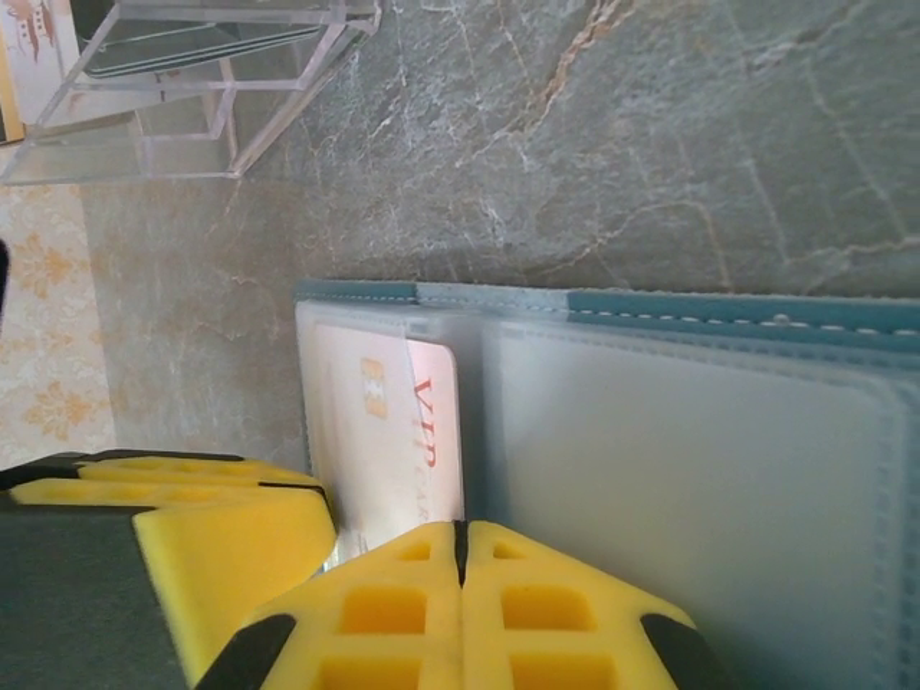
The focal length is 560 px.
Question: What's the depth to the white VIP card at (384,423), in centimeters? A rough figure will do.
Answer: 11 centimetres

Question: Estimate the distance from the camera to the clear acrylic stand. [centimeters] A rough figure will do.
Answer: 15 centimetres

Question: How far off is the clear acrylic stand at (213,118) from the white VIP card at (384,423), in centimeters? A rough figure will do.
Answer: 10 centimetres

